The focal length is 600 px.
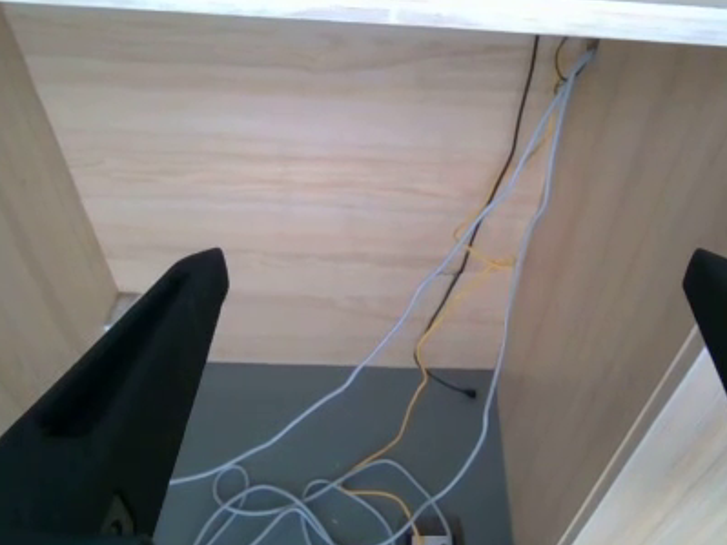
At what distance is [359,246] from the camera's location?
3.567 ft

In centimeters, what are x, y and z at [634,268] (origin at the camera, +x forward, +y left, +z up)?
(61.2, -28.2, 0.3)

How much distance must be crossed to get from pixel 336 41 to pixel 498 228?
1.305ft

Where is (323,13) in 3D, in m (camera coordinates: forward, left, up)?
(0.272, 0.016, 0.112)

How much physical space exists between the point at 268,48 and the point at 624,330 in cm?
58.9

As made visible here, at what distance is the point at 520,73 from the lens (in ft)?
2.749

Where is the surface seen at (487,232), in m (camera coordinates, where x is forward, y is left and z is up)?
(1.030, -0.213, 0.067)

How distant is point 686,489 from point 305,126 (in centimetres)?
69.2

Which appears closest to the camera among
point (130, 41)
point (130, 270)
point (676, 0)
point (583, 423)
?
point (676, 0)

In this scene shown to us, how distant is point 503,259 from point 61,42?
2.435ft

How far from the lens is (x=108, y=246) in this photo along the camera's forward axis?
113.2 centimetres

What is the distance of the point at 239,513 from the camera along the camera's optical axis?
111.9 centimetres

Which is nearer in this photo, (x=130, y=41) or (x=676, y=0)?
(x=676, y=0)

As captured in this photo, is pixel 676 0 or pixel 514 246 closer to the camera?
pixel 676 0

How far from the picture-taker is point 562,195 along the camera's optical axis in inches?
33.71

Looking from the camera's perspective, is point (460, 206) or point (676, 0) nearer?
point (676, 0)

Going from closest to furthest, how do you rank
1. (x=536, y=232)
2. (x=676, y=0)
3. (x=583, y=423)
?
(x=676, y=0)
(x=583, y=423)
(x=536, y=232)

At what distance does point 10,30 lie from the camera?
0.863 metres

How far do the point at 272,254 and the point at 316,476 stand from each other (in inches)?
16.69

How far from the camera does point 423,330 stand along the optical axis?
48.15 inches

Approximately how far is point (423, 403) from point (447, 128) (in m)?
0.587

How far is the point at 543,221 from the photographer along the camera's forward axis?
3.118 ft

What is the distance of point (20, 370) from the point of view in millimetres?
887
